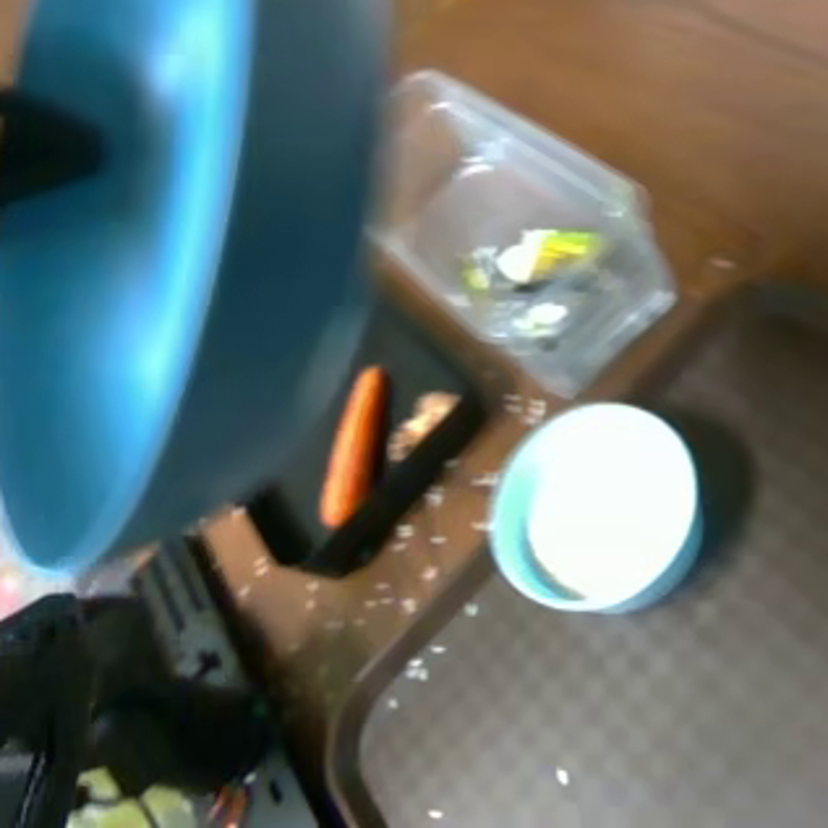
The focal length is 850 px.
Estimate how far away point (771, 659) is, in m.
0.419
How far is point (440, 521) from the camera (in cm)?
57.3
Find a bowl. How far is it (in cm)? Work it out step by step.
Location: (599, 487)
Edges: (596, 406), (596, 609)
Size in pixels = 609 − 406 = 203 px
True size ≈ 11.4 cm
Depth = focal length × true size / size in pixels = 850 × 11.4 / 203 = 47.7 cm
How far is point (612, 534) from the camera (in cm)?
48.6
